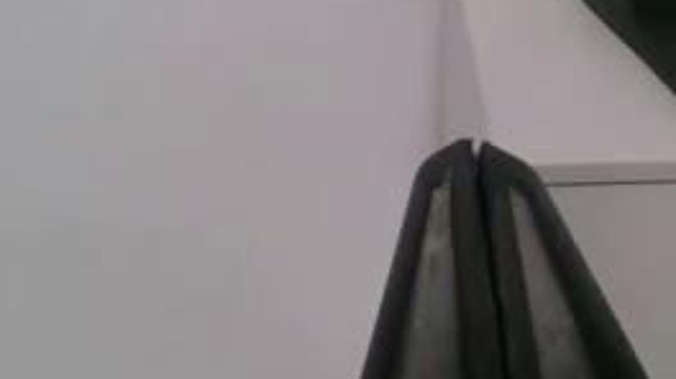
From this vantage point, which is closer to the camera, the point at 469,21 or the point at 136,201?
the point at 469,21

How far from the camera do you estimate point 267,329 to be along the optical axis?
61.9 cm

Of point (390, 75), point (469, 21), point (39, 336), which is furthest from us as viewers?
point (39, 336)

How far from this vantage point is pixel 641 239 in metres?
0.273

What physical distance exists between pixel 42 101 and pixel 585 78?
0.342 meters

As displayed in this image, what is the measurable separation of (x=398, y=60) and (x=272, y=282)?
192mm

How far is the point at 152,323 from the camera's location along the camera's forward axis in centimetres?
61.8

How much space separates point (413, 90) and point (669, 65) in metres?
0.230

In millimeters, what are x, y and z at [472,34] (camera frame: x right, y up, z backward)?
(53, 61, -328)

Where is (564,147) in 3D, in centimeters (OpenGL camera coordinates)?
(7.1, 1.3, -26.0)

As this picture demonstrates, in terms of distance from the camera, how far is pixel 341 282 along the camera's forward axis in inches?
23.39

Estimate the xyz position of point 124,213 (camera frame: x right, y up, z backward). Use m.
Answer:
(-0.140, -0.016, -0.560)

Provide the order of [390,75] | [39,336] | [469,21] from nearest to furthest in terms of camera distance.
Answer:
[469,21]
[390,75]
[39,336]

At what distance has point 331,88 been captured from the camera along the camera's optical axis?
0.508 metres

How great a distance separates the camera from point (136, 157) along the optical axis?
536 millimetres

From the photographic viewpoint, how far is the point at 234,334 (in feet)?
2.043

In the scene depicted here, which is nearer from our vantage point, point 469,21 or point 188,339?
point 469,21

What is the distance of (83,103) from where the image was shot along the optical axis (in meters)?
0.515

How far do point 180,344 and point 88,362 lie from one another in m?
0.073

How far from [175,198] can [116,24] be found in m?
0.122

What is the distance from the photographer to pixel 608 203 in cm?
26.4

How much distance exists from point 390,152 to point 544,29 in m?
0.209

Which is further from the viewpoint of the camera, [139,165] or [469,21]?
[139,165]
